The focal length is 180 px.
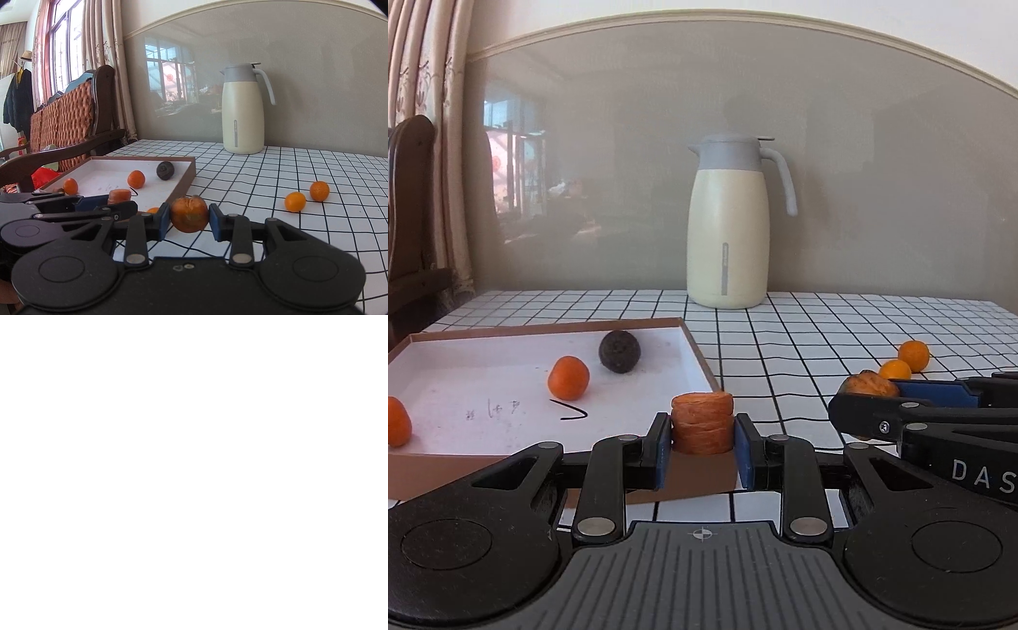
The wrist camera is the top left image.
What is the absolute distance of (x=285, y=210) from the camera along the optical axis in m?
0.264

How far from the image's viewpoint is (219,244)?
0.223 metres

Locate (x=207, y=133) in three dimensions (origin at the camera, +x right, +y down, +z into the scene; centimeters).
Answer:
(7.1, -12.4, 70.8)

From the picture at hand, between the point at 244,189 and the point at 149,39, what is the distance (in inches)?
30.22

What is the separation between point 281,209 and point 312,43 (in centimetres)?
55.2

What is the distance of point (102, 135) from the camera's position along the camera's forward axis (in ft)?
2.329

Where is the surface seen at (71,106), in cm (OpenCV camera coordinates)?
(-66.7, -33.0, 82.2)

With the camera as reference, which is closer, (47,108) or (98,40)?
(98,40)

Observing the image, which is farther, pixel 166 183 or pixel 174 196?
pixel 166 183

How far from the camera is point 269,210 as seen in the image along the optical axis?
0.273 metres

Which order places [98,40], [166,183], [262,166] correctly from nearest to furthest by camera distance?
[166,183]
[262,166]
[98,40]

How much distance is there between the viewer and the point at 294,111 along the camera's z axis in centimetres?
51.7

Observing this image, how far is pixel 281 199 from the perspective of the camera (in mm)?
297

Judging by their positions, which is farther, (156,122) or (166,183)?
(156,122)

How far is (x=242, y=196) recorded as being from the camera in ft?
1.063

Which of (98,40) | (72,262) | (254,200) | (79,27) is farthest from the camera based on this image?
(79,27)

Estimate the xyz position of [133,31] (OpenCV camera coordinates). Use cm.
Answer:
(-28.0, -66.1, 68.7)

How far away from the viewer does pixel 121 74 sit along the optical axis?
75.9 centimetres

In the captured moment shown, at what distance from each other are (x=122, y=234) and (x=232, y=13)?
0.733m

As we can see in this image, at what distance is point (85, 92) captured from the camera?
0.737m

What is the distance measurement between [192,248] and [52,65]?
7.721 ft

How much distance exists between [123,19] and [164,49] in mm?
387
